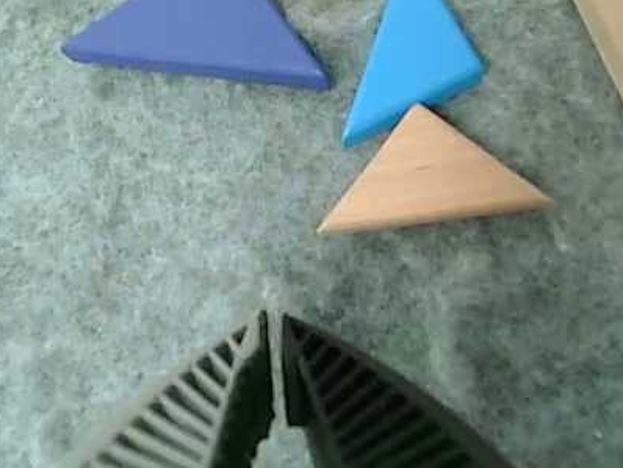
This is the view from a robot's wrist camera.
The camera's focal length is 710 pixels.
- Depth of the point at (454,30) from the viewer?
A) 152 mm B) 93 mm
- A)
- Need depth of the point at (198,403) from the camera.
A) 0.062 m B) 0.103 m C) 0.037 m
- B)
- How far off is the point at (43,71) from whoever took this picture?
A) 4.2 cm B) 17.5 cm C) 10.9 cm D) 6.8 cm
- B)
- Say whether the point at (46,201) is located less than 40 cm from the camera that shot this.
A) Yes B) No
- A)
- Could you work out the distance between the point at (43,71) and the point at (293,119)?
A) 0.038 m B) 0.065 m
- B)
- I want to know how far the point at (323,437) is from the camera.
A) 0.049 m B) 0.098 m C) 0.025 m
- B)
